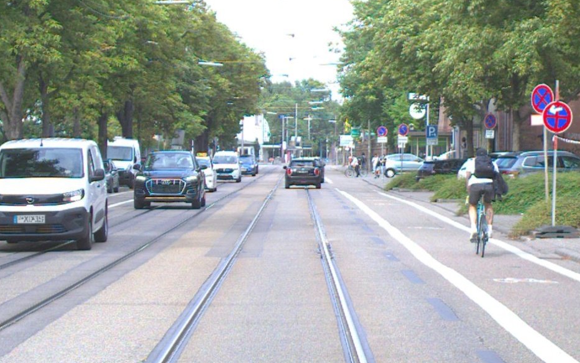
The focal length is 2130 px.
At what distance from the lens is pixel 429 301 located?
22.2 m

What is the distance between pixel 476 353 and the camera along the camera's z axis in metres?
16.7

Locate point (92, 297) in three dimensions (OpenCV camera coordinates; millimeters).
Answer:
(-2093, 1219, 22622)

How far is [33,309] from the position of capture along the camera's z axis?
20725mm

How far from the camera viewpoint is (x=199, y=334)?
1805cm

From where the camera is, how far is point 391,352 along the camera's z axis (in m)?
16.6

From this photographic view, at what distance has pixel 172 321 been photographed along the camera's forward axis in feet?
63.2

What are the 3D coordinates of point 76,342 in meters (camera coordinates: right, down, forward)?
(-1.72, 1.28, 17.12)

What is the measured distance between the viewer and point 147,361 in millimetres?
15590

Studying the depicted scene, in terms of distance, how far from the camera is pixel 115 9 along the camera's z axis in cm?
7824

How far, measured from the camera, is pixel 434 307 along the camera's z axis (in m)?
21.7
